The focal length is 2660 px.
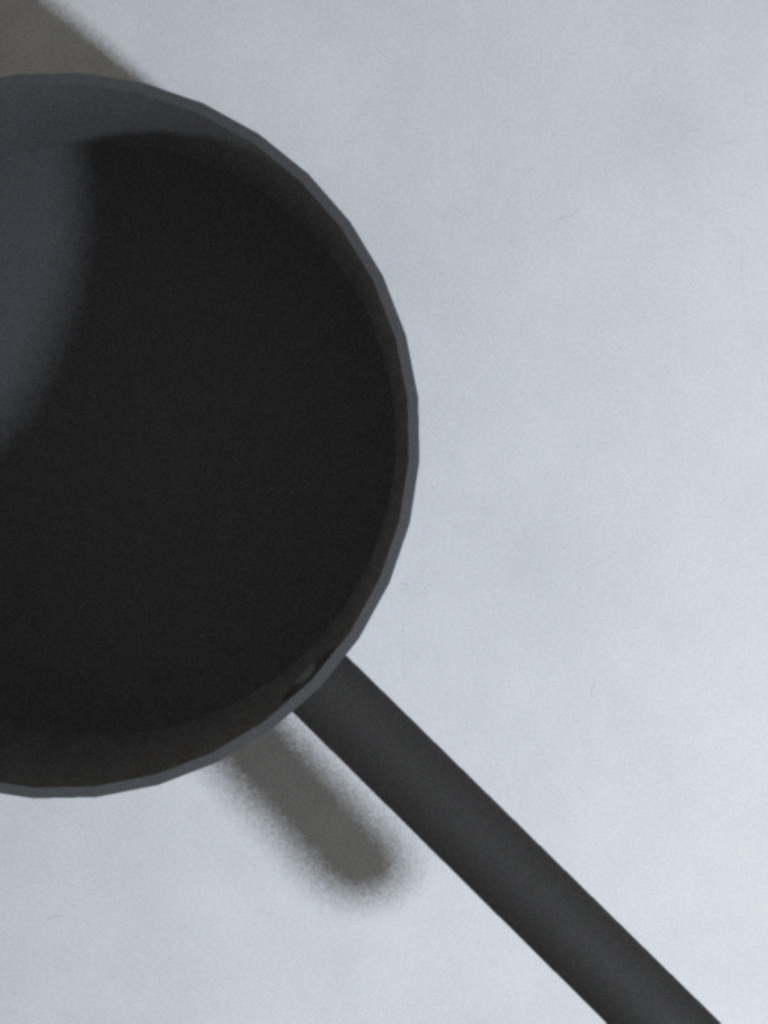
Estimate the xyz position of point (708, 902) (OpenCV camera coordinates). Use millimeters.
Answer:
(104, 125, 849)

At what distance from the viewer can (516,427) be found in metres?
0.846

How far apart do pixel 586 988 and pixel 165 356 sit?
0.250 metres

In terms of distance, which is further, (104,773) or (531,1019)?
(531,1019)

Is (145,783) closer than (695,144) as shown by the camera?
Yes

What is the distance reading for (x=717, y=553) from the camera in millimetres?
847

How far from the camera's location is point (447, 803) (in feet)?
2.376

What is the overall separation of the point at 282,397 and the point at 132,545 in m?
0.067

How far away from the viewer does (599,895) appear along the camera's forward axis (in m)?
0.849

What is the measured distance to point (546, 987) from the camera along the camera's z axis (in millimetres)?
849

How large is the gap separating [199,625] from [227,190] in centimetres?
13.8

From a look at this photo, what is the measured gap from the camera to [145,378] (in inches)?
33.12

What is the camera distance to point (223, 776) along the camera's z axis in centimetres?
84.8

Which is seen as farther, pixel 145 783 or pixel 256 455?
pixel 256 455

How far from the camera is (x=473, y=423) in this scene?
84.6cm

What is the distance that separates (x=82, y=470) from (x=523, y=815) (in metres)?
0.178

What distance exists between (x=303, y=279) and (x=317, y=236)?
1.7cm

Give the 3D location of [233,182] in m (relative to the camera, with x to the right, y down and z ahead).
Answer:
(-0.048, -0.104, 0.840)

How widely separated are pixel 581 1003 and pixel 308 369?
0.220 meters

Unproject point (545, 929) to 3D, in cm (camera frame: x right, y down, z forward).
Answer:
(4.4, 11.3, 71.7)

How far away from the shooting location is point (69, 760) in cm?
78.6
